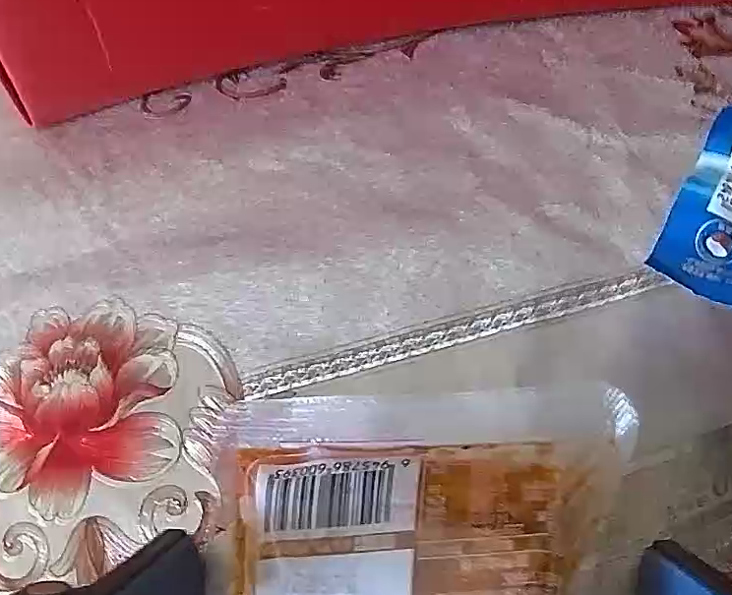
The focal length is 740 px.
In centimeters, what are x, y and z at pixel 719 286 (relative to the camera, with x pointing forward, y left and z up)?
(14.6, -7.6, 0.4)

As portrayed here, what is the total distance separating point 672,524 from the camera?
147 millimetres

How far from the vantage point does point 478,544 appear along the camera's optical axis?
132 mm

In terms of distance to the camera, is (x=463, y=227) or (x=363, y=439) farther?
(x=463, y=227)

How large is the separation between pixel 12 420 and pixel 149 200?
0.072m

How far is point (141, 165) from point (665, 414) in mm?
160

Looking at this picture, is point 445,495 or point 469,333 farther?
point 469,333

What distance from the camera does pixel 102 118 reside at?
22.4 centimetres

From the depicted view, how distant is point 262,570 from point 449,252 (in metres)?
0.092

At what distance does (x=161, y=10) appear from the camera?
0.200 meters

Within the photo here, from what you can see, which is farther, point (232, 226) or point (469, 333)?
point (232, 226)

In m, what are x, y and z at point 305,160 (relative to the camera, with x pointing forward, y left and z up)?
(0.206, 0.017, 0.039)

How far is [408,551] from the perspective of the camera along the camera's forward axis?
0.435ft

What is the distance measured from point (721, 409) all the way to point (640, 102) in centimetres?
10.2

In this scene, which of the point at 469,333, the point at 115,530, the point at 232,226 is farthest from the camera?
the point at 232,226

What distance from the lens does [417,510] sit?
136mm

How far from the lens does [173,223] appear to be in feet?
0.649

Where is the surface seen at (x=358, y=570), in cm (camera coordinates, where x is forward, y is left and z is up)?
(13.2, 0.2, -5.1)

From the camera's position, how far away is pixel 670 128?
206 millimetres

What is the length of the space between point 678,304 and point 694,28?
11.9 cm

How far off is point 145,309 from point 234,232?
0.031m

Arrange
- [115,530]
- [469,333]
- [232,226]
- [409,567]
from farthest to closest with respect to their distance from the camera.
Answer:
[232,226] → [469,333] → [115,530] → [409,567]

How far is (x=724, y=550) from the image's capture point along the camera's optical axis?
0.468 feet
